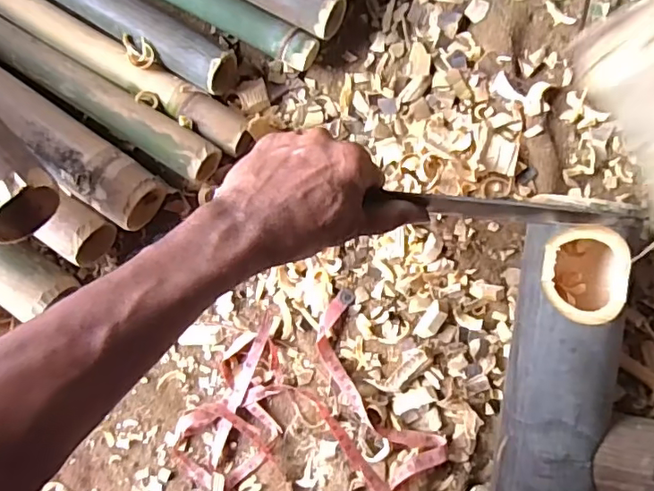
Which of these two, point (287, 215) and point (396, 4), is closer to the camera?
point (287, 215)

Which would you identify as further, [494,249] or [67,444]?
[494,249]

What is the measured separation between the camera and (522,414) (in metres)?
0.427

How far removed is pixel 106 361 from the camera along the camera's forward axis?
297 millimetres

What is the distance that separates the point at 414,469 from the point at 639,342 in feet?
0.704

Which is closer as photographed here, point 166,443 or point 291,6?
point 291,6

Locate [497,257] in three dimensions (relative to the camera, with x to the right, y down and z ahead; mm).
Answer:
(148, 9, 487)

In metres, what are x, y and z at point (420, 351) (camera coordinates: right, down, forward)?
(0.080, 0.090, 0.486)

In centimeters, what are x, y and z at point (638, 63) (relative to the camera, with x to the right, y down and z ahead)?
(15.2, -9.0, 27.3)

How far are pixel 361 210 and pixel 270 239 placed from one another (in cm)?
7.2

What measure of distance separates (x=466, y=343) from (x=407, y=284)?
72 mm

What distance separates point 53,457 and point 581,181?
17.34 inches

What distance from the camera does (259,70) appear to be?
19.73 inches

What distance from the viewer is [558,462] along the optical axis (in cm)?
41.2

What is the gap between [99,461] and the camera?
527 mm

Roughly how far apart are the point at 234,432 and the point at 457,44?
0.404 meters

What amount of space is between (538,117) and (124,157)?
0.362 metres

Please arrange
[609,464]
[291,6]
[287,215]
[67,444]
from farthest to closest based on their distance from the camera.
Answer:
[291,6] > [609,464] > [287,215] > [67,444]

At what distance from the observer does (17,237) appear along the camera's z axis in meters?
0.423

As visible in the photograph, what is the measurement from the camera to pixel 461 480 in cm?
48.7

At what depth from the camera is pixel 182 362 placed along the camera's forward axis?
1.700 feet

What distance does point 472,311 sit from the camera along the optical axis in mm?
489

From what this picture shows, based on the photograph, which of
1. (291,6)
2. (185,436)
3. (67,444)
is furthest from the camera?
(185,436)
